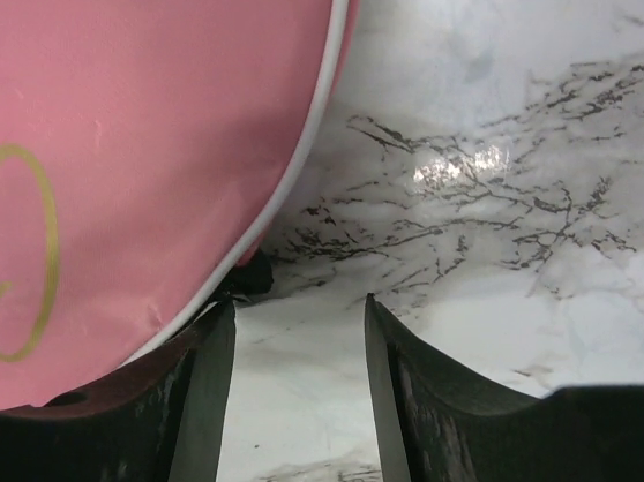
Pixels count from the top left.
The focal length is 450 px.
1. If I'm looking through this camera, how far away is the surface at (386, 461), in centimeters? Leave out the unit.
10.8
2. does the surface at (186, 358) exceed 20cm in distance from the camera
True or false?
False
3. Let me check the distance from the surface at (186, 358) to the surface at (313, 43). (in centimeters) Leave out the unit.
8.2
